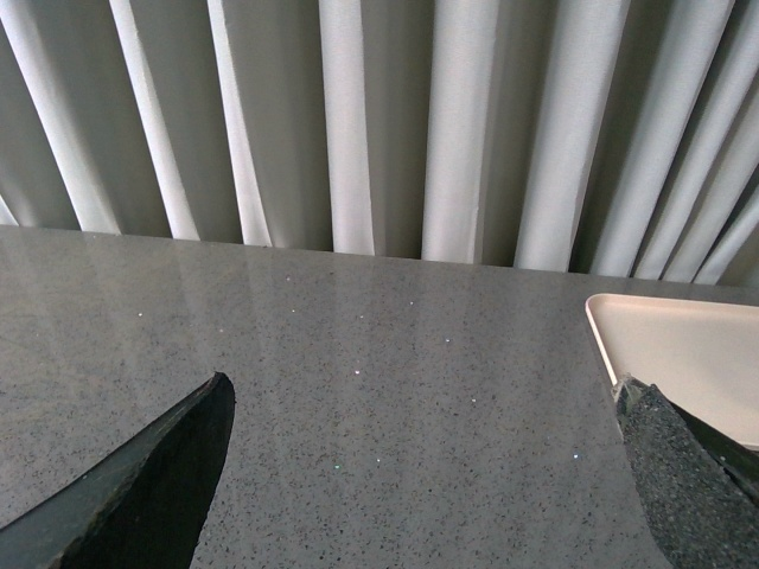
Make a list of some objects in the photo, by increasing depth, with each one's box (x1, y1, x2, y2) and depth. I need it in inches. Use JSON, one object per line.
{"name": "beige plastic tray", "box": [586, 294, 759, 450], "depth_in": 19.6}
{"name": "white curtain", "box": [0, 0, 759, 287], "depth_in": 22.5}

